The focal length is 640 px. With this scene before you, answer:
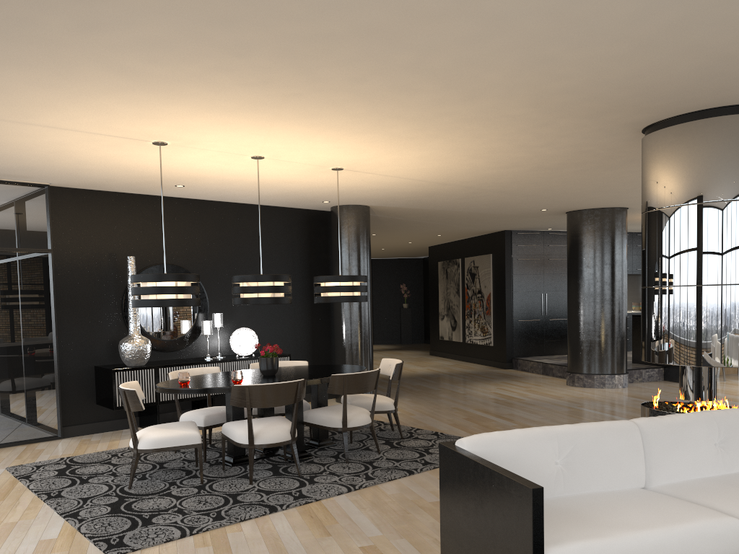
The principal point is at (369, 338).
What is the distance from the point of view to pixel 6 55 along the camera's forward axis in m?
3.29

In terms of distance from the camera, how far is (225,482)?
503cm

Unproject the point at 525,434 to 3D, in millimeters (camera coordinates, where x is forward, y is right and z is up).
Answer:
(3003, 733, -456)

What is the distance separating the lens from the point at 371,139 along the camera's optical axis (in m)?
5.17

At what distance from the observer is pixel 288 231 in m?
8.78

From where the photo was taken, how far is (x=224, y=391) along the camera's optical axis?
5076 mm

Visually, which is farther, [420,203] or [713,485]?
[420,203]

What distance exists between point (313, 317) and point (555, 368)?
4694mm

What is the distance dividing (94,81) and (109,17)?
36.2 inches

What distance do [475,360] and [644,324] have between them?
873 cm

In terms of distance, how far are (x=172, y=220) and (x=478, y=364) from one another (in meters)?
7.81

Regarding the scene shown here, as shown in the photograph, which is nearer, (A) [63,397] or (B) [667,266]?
(B) [667,266]

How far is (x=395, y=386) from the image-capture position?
10523 mm

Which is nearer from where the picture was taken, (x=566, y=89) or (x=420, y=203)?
(x=566, y=89)

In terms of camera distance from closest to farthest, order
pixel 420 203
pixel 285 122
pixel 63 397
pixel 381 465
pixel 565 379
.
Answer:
pixel 285 122 < pixel 381 465 < pixel 63 397 < pixel 420 203 < pixel 565 379

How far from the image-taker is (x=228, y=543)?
3812mm

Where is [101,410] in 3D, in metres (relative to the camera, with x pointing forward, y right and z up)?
(7.23, -3.04, -0.82)

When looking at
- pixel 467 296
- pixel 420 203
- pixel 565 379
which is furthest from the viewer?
pixel 467 296

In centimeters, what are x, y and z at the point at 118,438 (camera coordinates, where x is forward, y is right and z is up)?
(688, -271, -109)

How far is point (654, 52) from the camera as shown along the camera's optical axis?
3.44m

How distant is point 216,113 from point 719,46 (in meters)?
3.07

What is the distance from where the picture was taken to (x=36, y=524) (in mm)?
4233

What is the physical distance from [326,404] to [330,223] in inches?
150
